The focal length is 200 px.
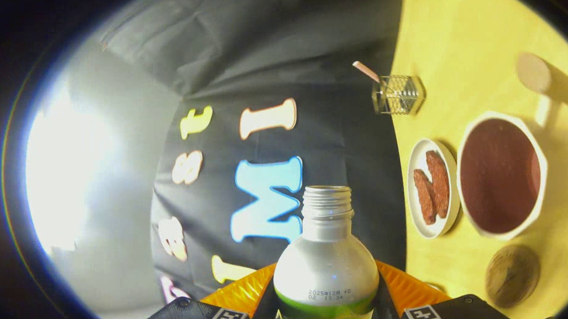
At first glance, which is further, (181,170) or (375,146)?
(181,170)

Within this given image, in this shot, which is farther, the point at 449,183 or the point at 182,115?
the point at 182,115

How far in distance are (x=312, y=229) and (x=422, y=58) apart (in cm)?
43.3

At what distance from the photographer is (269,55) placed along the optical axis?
820 mm

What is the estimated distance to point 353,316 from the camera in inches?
2.85

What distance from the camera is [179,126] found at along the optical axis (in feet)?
3.915

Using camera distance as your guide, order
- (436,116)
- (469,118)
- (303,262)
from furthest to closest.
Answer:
(436,116)
(469,118)
(303,262)

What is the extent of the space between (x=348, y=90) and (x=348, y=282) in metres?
0.837

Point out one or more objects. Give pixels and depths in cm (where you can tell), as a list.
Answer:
- black cloth wall [271,45]: 75.6 cm
- white cup [502,176]
- yellow table [469,27]
- little wire basket [398,94]
- small white plate [433,188]: 24.7 cm
- bottle [325,279]: 8.0 cm

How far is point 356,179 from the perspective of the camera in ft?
1.954

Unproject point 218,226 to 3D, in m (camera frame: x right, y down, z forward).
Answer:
(-0.270, 0.291, 0.732)

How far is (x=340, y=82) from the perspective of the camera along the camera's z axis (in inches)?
31.97

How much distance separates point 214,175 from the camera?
0.855 m

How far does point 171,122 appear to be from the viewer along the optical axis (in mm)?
1281

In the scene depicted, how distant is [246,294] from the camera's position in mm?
85

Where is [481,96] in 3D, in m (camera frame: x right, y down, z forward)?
(0.225, -0.102, 0.143)

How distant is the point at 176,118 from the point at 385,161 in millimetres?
1337

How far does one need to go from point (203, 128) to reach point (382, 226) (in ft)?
3.303
